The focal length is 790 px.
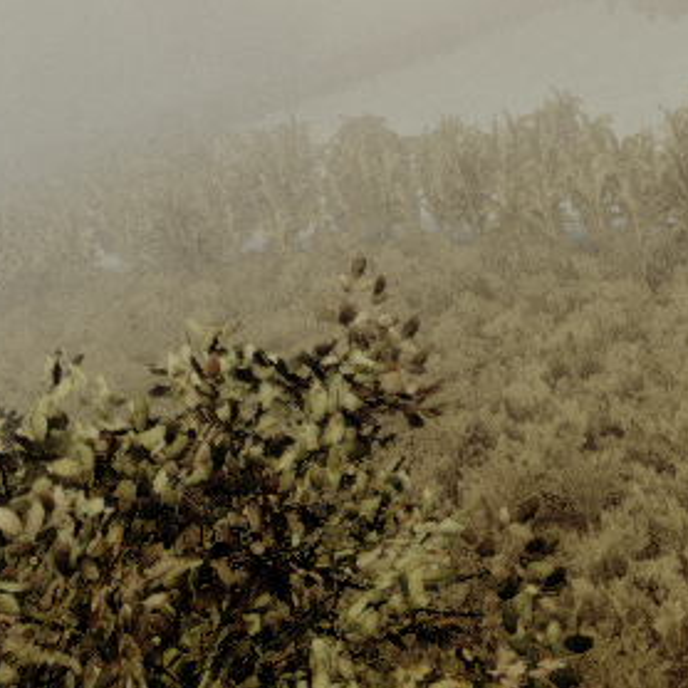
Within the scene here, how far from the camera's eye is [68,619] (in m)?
3.28

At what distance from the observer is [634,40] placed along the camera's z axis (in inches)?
1237

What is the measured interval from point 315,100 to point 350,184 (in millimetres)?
28753

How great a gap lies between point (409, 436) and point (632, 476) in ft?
6.84

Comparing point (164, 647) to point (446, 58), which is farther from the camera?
point (446, 58)

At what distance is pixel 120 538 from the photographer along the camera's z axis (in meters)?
2.65

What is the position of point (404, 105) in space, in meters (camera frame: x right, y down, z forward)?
(2.51, -10.22, 32.99)

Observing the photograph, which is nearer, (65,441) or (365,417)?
(65,441)

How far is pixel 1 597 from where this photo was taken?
3.05 m

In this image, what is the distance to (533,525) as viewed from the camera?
7.73 meters

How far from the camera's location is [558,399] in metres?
8.37

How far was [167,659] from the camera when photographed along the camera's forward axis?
3.48 m

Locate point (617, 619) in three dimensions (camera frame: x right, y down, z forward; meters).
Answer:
(1.93, 1.93, 6.49)

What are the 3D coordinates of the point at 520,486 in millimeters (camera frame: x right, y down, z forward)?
(1514, 1189, 7616)

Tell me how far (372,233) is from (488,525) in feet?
30.2

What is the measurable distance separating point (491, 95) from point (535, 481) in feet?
81.0

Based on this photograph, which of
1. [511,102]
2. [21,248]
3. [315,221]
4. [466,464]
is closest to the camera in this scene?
[466,464]

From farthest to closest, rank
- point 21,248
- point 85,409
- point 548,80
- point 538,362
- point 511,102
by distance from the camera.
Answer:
1. point 548,80
2. point 511,102
3. point 21,248
4. point 85,409
5. point 538,362

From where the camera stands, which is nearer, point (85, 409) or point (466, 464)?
point (466, 464)

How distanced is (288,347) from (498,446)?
4719mm

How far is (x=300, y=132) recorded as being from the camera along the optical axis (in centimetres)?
2552
